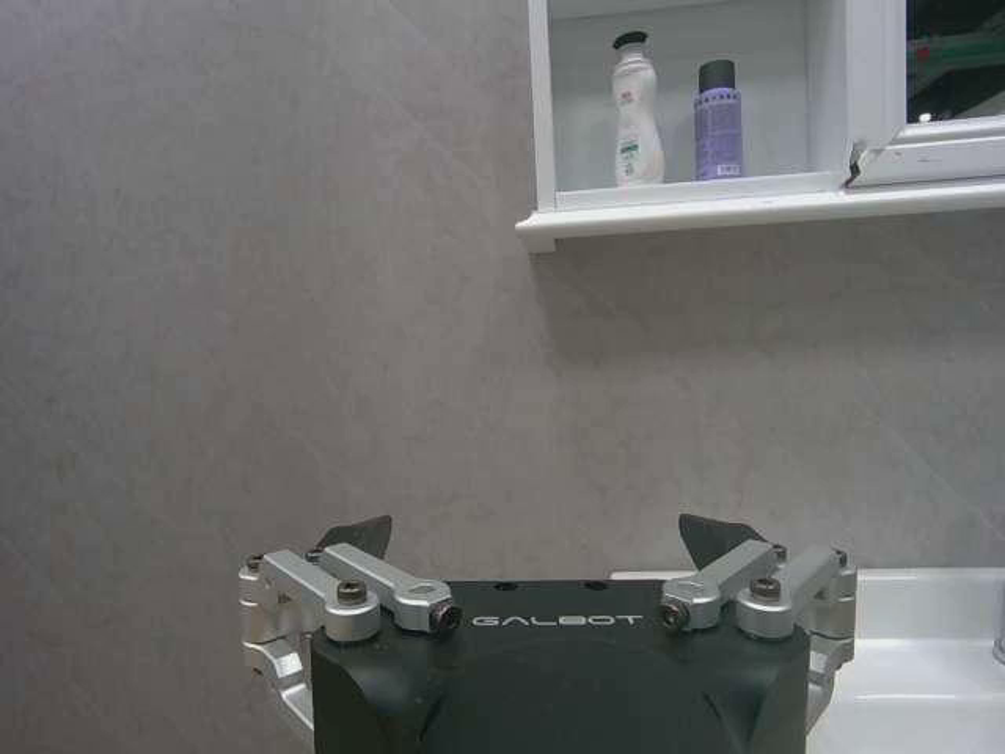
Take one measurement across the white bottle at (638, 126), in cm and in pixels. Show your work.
Real size ≈ 14.2 cm
Edges: (635, 32), (640, 182)
Apparent size = √((640 - 635)² + (182 - 32)²) = 150 px
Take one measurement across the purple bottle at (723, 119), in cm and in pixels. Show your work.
Real size ≈ 4.1 cm
Edges: (696, 120), (740, 119)
Apparent size = √((740 - 696)² + (120 - 119)²) = 44 px
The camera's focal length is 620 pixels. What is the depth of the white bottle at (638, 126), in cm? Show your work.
Depth = focal length × real size / apparent size = 620 × 14.2 / 150 = 58.7 cm
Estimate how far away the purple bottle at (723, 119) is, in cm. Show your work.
Depth = focal length × real size / apparent size = 620 × 4.1 / 44 = 57.8 cm
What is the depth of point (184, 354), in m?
0.749
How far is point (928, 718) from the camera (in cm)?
54.6
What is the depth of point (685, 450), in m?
0.681
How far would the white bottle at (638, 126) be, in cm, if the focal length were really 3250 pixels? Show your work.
Depth = focal length × real size / apparent size = 3250 × 14.2 / 150 = 307.7 cm
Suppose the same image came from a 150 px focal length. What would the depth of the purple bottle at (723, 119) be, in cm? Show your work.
Depth = focal length × real size / apparent size = 150 × 4.1 / 44 = 14.0 cm
